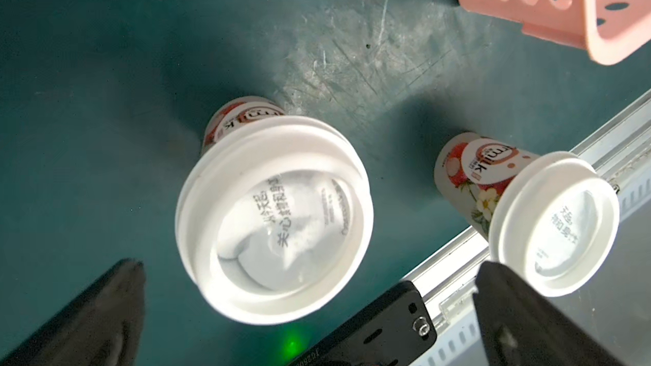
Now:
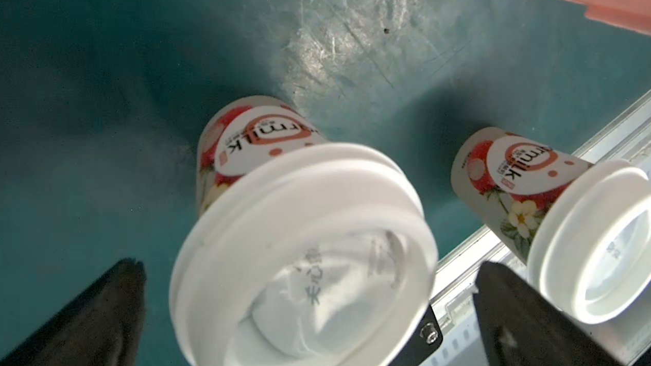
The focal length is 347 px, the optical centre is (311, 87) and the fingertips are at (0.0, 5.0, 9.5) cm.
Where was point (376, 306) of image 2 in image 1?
[330, 249]
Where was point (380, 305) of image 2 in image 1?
[334, 248]
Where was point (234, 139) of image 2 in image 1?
[229, 121]
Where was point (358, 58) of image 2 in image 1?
[345, 68]
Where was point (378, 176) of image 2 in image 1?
[322, 138]
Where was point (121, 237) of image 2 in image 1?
[135, 225]
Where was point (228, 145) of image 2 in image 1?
[224, 125]
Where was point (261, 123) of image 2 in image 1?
[251, 111]
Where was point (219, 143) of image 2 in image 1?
[218, 125]
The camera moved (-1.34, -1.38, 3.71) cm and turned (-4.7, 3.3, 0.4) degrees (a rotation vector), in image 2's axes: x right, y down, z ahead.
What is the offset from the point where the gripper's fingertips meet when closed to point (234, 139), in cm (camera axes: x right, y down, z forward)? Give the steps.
Same point in image 1: (229, 121)
Lens distortion: small
With the camera's turn undone = (229, 121) rotated by (4.7, -3.3, -0.4) degrees = (208, 93)
Parallax in y = 93 - 139 = -46 px
Pixels from centre = 93 - 87 = 6 px
Depth = (focal length · move down - pixels from centre · move ahead) / parallax = (347 · (-1.38) - 6 · 3.71) / (-46) = (-478.86 - 22.26) / (-46) = -501.12 / (-46) = 10.9 cm
Right of the camera = (x - centre x) · depth / focal length = (234 - 311) · 10.9 / 347 = -2.4 cm
Down from the camera = (y - centre y) · depth / focal length = (139 - 87) · 10.9 / 347 = 1.6 cm
Offset = (right, down, depth) - fingertips = (-2.4, 1.6, 10.9) - (0.0, 5.0, 9.5) = (-2.4, -3.4, 1.4) cm
If I closed now, would that point be between the fingertips? no
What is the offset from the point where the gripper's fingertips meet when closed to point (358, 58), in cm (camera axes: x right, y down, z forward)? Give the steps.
Same point in image 1: (345, 68)
Lens distortion: small
With the camera's turn undone = (345, 68) rotated by (4.7, -3.3, -0.4) degrees = (325, 39)
Parallax in x = 325 - 358 = -33 px
Pixels from centre = 325 - 311 = 14 px
Depth = (focal length · move right - pixels from centre · move ahead) / parallax = (347 · (-1.34) - 14 · 3.71) / (-33) = (-464.98 - 51.94) / (-33) = -516.92 / (-33) = 15.7 cm
Right of the camera = (x - centre x) · depth / focal length = (358 - 311) · 15.7 / 347 = 2.1 cm
Down from the camera = (y - centre y) · depth / focal length = (58 - 87) · 15.7 / 347 = -1.3 cm
Offset = (right, down, depth) - fingertips = (2.1, -1.3, 15.7) - (0.0, 5.0, 9.5) = (2.1, -6.3, 6.2) cm
If I closed now, would that point be between the fingertips? no
